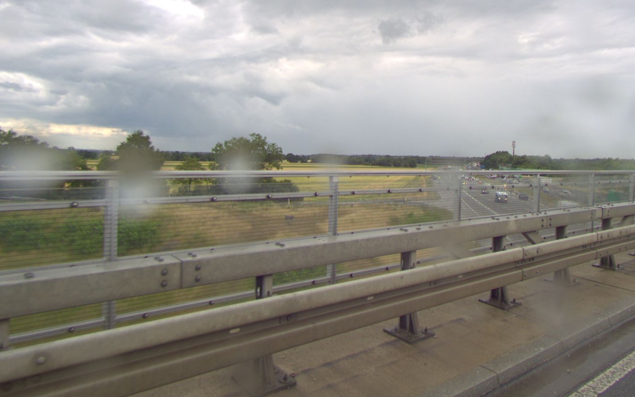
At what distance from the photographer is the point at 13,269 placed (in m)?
54.6

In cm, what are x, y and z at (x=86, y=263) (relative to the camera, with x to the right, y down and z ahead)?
(-2595, 698, 5578)

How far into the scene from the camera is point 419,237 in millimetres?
52314

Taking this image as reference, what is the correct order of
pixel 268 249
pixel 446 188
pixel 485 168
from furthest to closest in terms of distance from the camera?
pixel 268 249, pixel 485 168, pixel 446 188

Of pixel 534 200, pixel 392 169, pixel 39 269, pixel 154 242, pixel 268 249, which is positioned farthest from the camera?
pixel 154 242

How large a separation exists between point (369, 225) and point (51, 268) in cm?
3862

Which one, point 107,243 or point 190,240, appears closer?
point 190,240

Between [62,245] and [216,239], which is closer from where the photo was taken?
[216,239]

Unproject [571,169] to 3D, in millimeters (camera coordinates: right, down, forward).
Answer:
(4208, -459, 7429)

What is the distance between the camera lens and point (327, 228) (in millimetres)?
63511

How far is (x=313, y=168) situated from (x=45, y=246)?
69.2 metres

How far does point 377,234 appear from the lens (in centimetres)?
5314

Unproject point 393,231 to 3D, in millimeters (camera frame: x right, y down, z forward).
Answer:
(9070, 3685, 55025)

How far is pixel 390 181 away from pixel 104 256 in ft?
205

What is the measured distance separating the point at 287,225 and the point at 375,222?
44.2ft

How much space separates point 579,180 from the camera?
766 centimetres

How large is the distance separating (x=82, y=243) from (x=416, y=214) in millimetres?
42870

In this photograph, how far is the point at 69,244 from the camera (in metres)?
65.1

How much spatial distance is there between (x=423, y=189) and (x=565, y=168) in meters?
3.54

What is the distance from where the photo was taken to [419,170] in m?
5.19

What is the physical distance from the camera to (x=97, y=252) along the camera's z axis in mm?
62162

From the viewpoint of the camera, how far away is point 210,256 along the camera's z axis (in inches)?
2061

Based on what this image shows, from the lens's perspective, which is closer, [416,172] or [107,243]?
[416,172]
